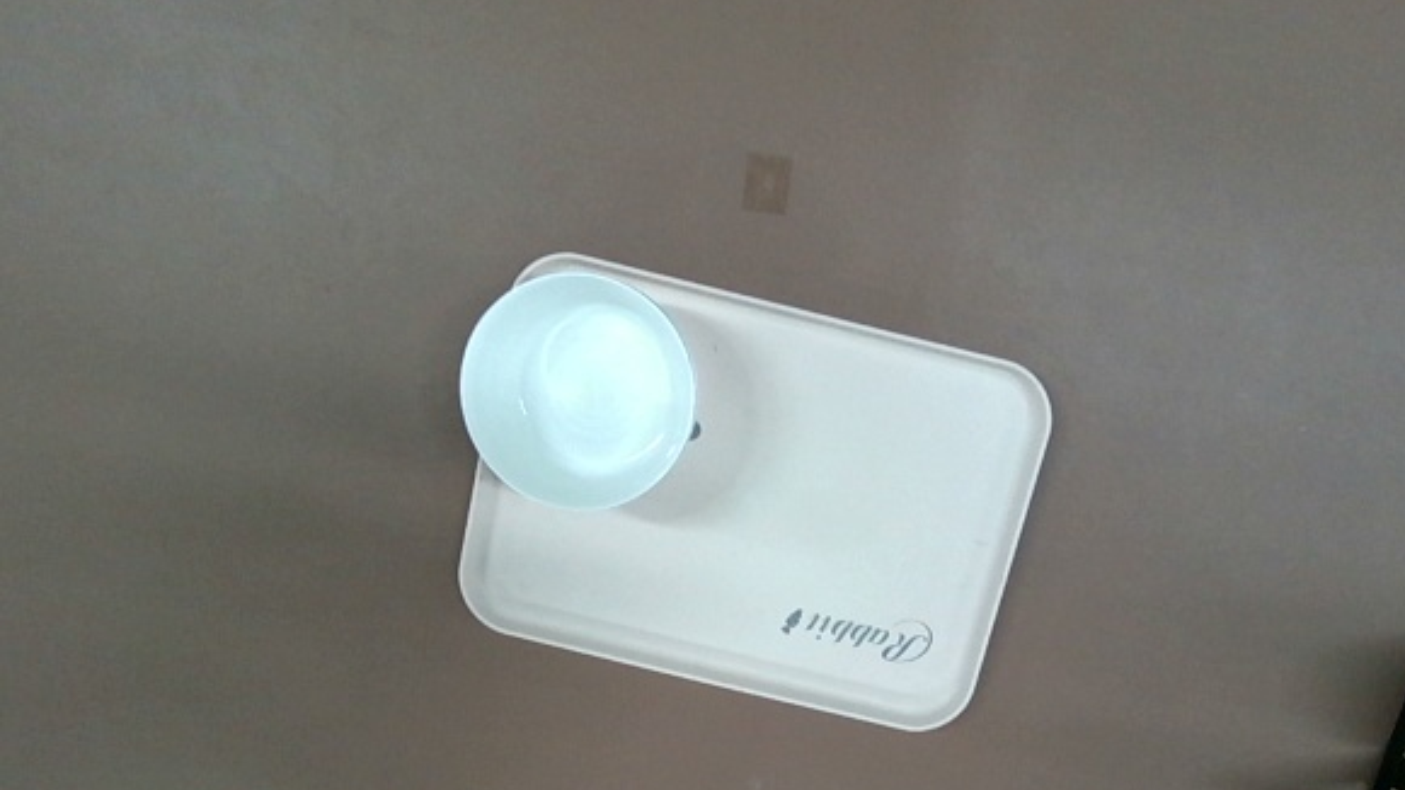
Give your best guess for how wide the white bowl @ x=577, y=376 is. No need to be exact. About 12 cm
From this vantage point, how far off is the white bowl @ x=577, y=376? No need to be exact. About 51 cm
